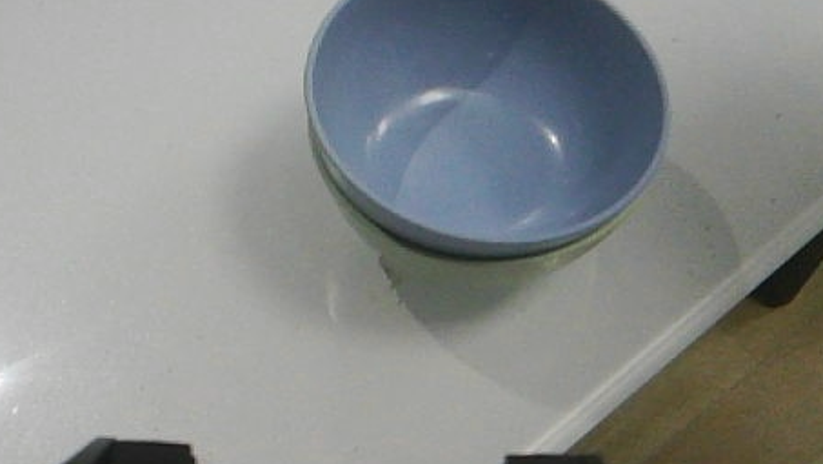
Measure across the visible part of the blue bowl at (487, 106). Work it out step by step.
True size: about 13.1 cm
Opposite edges: (307, 107), (665, 107)
Size in the image = 665 - 307 = 358 px
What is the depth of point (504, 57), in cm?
38.1
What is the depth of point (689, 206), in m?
0.38
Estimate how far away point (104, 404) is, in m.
0.35
